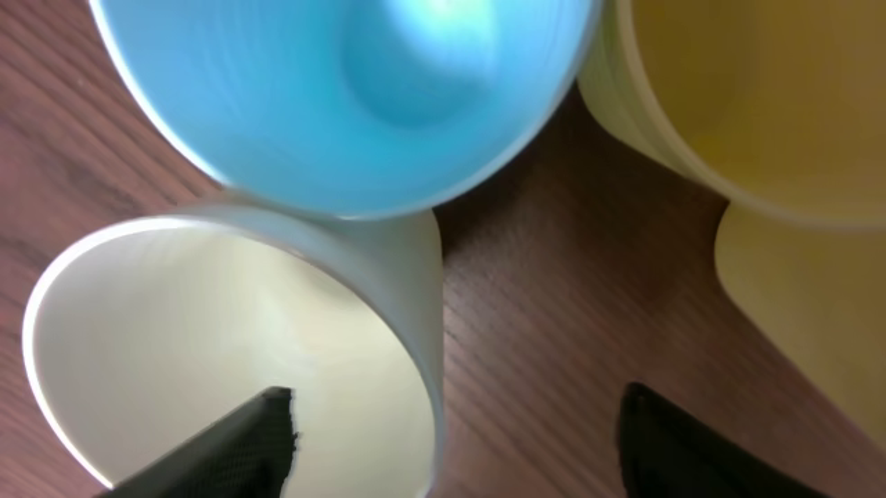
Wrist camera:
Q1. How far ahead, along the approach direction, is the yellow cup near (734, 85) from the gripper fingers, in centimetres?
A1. approx. 7.9 centimetres

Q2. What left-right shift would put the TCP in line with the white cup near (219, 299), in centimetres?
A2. left 6.6 centimetres

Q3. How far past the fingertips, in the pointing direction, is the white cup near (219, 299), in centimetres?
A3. approx. 4.1 centimetres

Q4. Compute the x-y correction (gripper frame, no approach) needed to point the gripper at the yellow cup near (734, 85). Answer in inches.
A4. right 3.6 inches, up 2.2 inches

